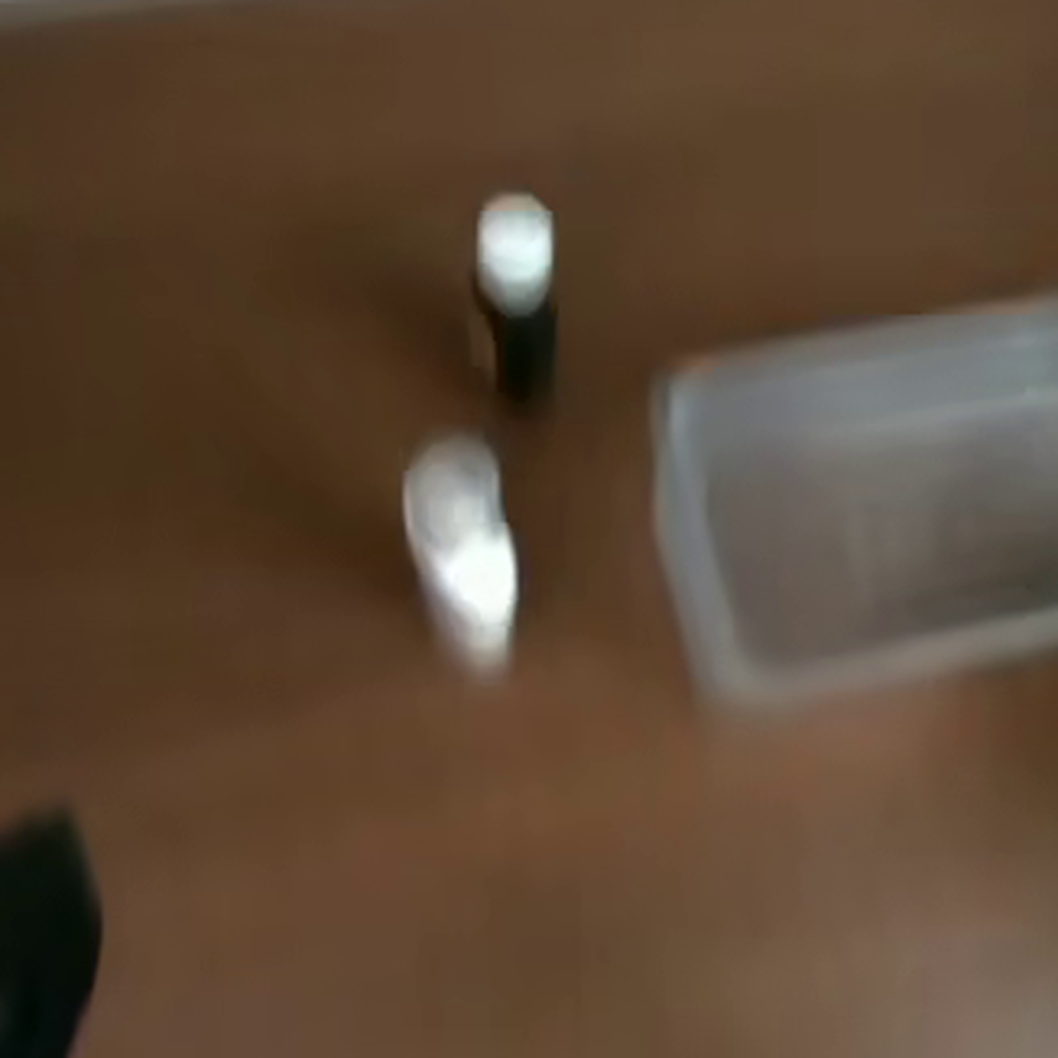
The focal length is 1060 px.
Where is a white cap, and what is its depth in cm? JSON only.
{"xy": [514, 219], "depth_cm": 41.5}
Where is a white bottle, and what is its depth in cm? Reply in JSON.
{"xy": [462, 546], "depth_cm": 37.5}
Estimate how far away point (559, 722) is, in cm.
46.4
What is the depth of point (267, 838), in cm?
43.5
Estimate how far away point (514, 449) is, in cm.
50.4
